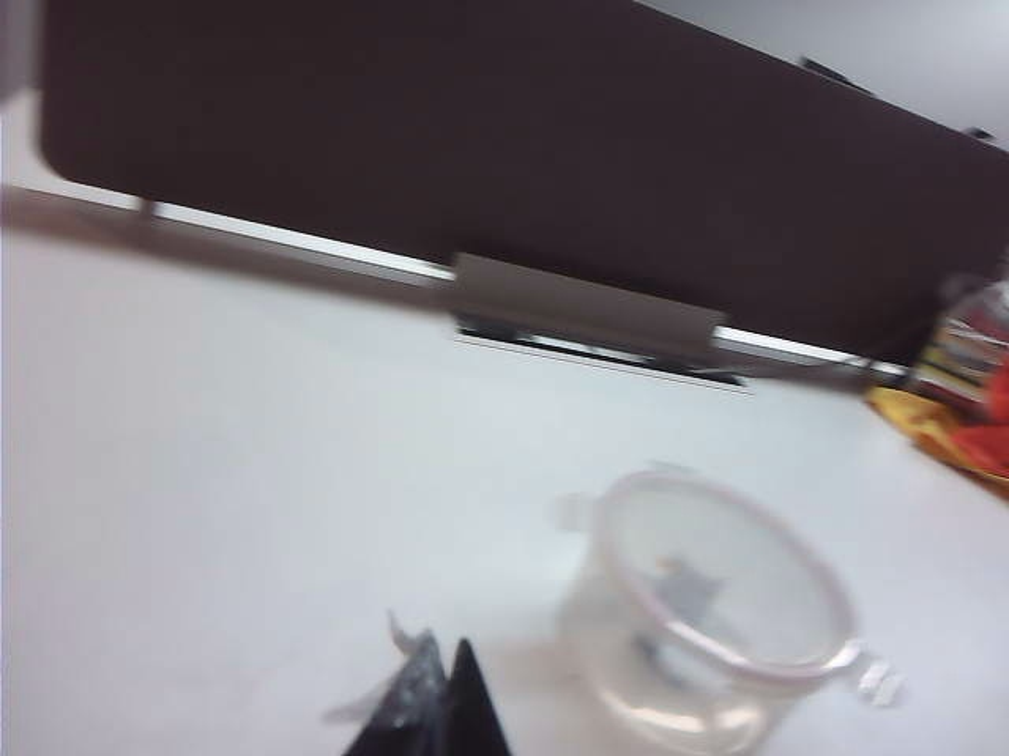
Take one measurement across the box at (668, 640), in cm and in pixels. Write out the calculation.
True size ≈ 16.7 cm
Opposite edges: (588, 687), (817, 555)
Size in pixels = √((817 − 588)² + (687 − 555)²) = 264 px
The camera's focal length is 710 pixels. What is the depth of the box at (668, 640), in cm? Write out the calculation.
Depth = focal length × true size / size in pixels = 710 × 16.7 / 264 = 44.9 cm
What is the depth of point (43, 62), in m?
0.618
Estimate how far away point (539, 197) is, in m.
0.780
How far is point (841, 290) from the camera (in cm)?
95.2
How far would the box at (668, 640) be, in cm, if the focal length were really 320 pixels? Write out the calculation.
Depth = focal length × true size / size in pixels = 320 × 16.7 / 264 = 20.2 cm
